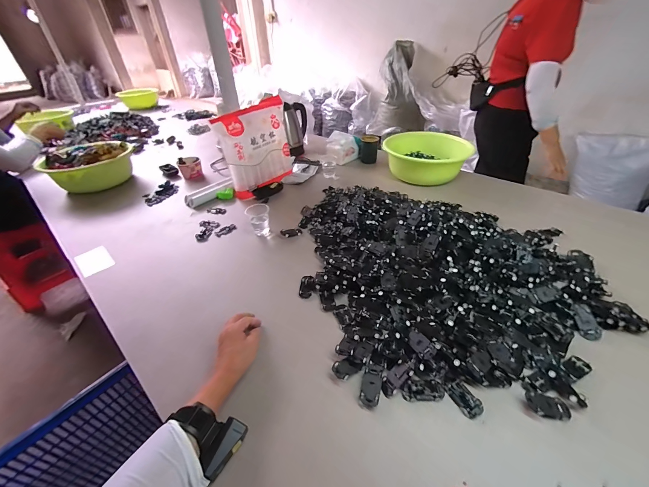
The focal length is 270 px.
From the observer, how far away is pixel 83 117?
192.9 centimetres

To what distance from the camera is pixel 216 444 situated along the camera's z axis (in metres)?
0.373

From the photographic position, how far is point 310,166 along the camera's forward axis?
45.51 inches

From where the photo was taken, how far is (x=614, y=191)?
1903 millimetres

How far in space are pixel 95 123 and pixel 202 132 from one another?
2.376 ft

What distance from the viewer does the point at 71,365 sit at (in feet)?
4.117

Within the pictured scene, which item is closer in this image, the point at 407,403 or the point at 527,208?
the point at 407,403

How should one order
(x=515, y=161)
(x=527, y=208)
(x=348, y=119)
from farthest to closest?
(x=348, y=119)
(x=515, y=161)
(x=527, y=208)

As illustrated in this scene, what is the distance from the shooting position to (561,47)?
43.54 inches

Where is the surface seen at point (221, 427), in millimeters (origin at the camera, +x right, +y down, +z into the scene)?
(-146, 260, 388)

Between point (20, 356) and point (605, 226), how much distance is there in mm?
2537

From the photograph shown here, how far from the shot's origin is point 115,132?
61.75 inches

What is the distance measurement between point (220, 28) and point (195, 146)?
0.784 meters

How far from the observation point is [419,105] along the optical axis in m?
2.358

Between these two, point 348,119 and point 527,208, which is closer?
point 527,208

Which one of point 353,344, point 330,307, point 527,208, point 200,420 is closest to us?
point 200,420

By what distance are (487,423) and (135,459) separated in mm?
480

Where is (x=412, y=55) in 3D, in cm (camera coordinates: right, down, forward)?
(73.9, -157.8, 229.6)

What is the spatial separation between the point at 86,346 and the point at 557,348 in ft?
5.878

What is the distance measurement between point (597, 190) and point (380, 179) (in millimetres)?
1871

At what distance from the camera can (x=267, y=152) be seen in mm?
996

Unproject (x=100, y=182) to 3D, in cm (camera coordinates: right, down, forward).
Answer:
(-87.1, -23.9, 106.7)
